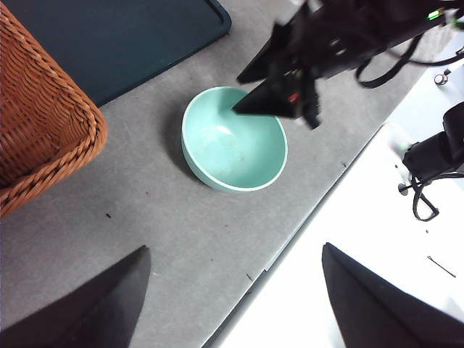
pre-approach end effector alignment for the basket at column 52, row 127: 17.2 cm to the left, 0.5 cm up
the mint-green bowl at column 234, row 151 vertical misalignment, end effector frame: 4.3 cm down
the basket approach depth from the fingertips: 19.7 cm
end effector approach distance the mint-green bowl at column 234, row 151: 27.8 cm
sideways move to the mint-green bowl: 0.5 cm to the left
